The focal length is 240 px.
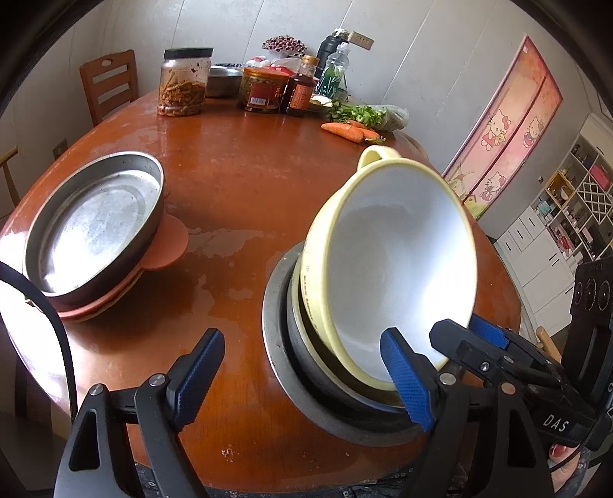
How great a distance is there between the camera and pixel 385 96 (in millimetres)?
1018

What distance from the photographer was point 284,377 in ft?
0.32

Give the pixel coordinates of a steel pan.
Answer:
[95, 222]

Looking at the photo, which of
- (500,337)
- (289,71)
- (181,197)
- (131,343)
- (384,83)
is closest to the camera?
(131,343)

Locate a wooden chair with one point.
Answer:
(111, 84)

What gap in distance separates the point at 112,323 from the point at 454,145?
76.19 inches

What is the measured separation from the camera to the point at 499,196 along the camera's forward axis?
1.70m

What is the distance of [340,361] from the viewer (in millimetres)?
85

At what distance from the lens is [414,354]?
0.09 metres

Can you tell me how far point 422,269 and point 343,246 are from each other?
0.06 metres

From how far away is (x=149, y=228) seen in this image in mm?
117

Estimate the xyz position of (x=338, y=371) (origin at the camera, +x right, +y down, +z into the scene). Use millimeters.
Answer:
(15, 46, 95)

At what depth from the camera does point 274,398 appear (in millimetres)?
128

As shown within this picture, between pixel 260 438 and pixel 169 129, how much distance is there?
413 mm

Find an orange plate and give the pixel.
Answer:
(168,245)

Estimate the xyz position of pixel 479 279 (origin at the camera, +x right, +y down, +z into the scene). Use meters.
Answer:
(0.272, 0.019, 0.290)

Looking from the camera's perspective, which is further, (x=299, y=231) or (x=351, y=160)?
(x=351, y=160)

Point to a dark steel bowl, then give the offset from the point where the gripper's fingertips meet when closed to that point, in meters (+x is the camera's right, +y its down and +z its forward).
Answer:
[306, 344], offset (0.001, -0.002, -0.034)

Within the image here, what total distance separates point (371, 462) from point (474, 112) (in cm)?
189.5

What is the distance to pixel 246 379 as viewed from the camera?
0.425ft

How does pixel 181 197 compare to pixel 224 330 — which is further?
pixel 181 197
